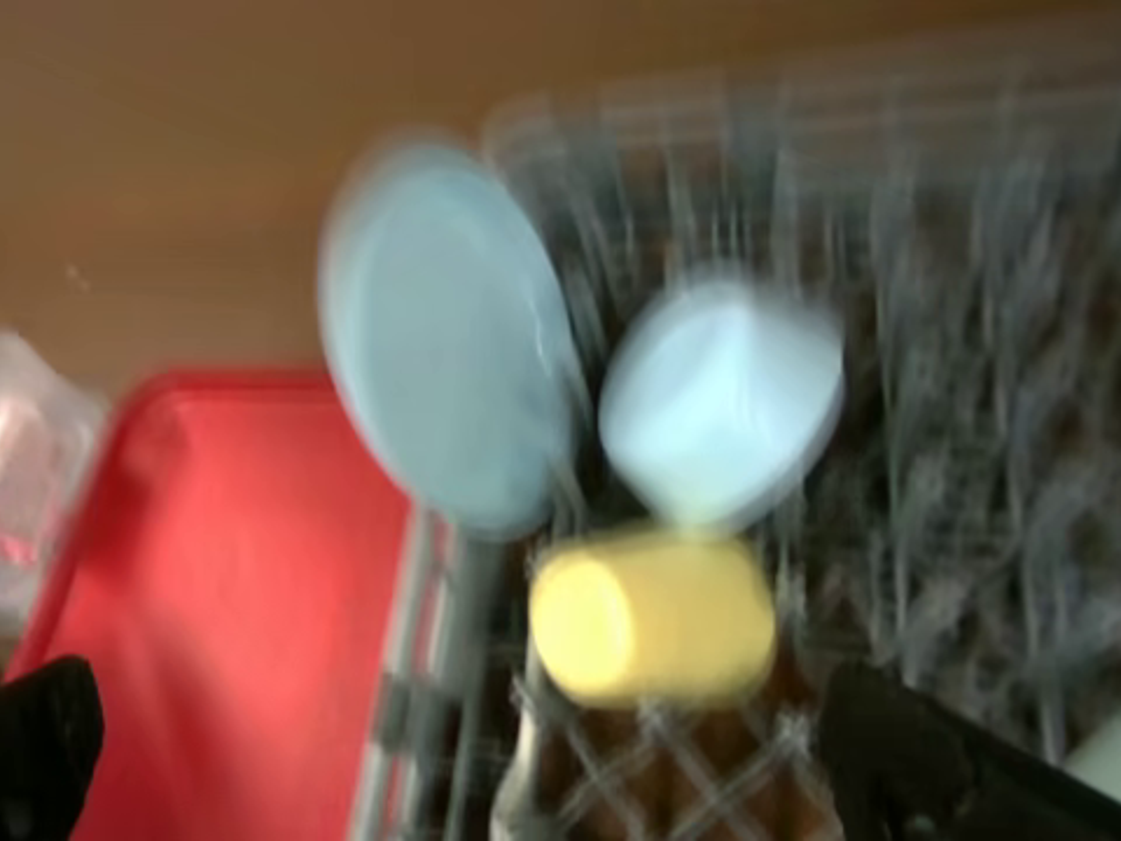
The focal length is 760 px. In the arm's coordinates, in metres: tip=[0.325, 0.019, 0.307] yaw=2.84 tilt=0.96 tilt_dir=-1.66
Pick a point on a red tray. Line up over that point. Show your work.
Red tray: at (220, 582)
Where the gripper would land: (649, 793)
Gap right in the picture ≈ -0.263 m
Gap up in the picture ≈ 0.125 m
Picture right, in the arm's axes = (cos(yaw), sin(yaw)) = (cos(2.84), sin(2.84)) = (-0.955, 0.297)
Picture up, in the arm's axes = (-sin(yaw), cos(yaw)) = (-0.297, -0.955)
Move = gap right · picture right + gap up · picture up = -0.263 · (-0.955, 0.297) + 0.125 · (-0.297, -0.955) = (0.214, -0.197) m
Goal = tip + move = (0.325, 0.019) + (0.214, -0.197) = (0.539, -0.178) m
Length of the move = √(0.214² + (-0.197)²) = 0.291 m
Lined up before moving (within 0.02 m)? 0.291 ≥ 0.02, so no
